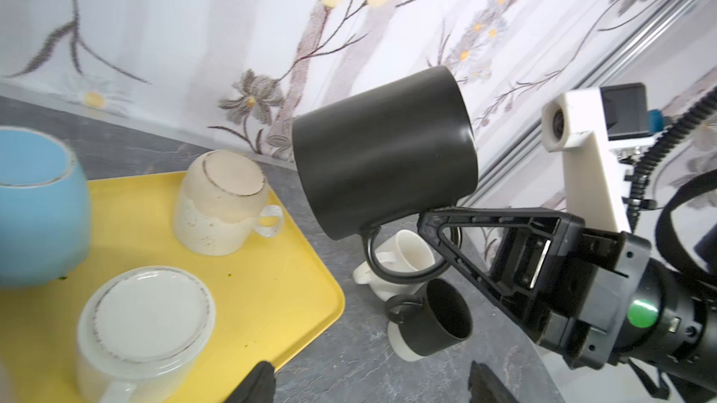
- A stop to keep the white mug located at (222, 208) from being shoved away by the gripper should go on which side of the white mug located at (222, 208), right or left, in the camera's view?
A: right B: left
- B
- If the white mug located at (222, 208) were in the middle of the frame, which direction, right or left, would the camera turn to put the black mug located at (383, 149) there instead?
A: right B: left
- A
